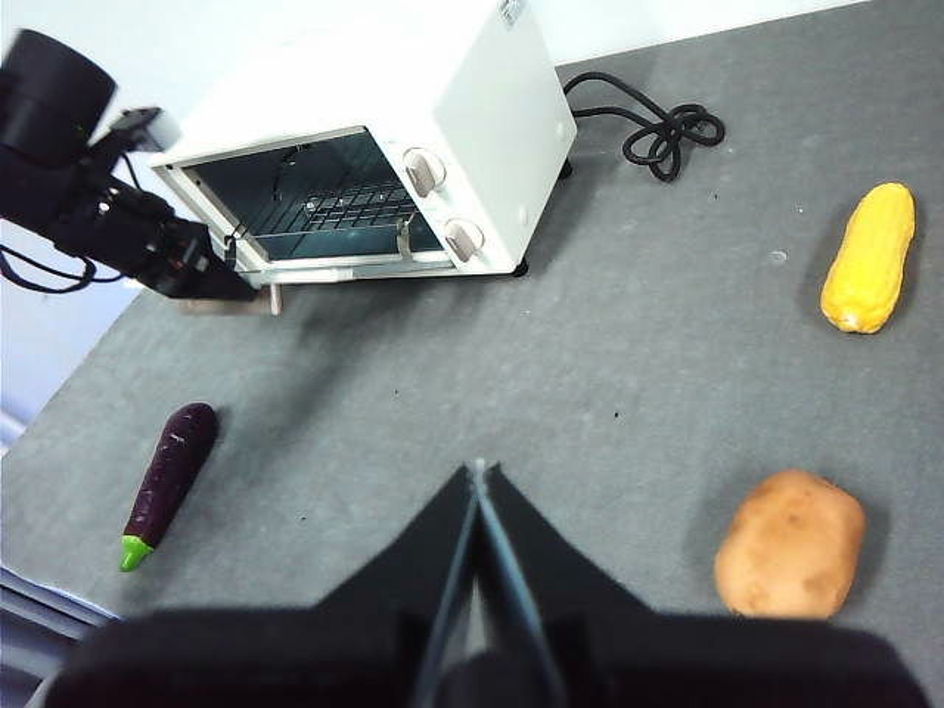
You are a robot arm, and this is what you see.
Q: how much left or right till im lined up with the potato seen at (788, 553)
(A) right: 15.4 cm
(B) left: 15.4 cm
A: A
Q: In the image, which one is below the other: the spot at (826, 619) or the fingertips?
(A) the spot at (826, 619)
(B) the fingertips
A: A
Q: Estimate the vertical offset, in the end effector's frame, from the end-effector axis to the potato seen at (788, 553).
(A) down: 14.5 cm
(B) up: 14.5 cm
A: A
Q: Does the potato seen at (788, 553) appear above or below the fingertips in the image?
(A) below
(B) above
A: A
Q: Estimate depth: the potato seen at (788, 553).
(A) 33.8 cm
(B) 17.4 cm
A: A
